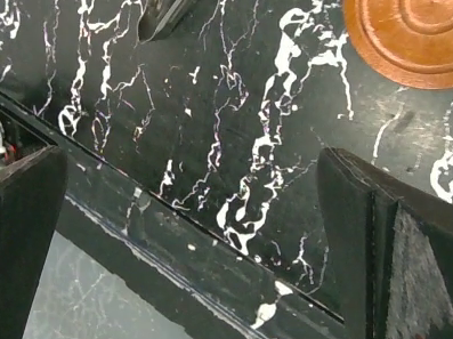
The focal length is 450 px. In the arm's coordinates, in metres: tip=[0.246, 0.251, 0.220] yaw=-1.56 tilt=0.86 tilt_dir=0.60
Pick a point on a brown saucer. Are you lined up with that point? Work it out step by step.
Brown saucer: at (441, 2)
Spot straight below the gripper: (351, 80)
Offset right in the image ≈ 0.054 m
Offset up in the image ≈ 0.054 m
Image right, in the arm's axes = (cos(yaw), sin(yaw)) = (cos(-1.56), sin(-1.56)) = (0.011, -1.000)
Image up, in the arm's axes = (-sin(yaw), cos(yaw)) = (1.000, 0.011)
Move = offset right × image right + offset up × image up = 0.054 × (0.011, -1.000) + 0.054 × (1.000, 0.011) = (0.055, -0.053) m
Target = tip + move = (0.246, 0.251) + (0.055, -0.053) = (0.301, 0.198) m
Length of the move = √(0.055² + (-0.053)²) = 0.076 m
Lined up (within 0.02 m)? 0.076 ≥ 0.02, so no
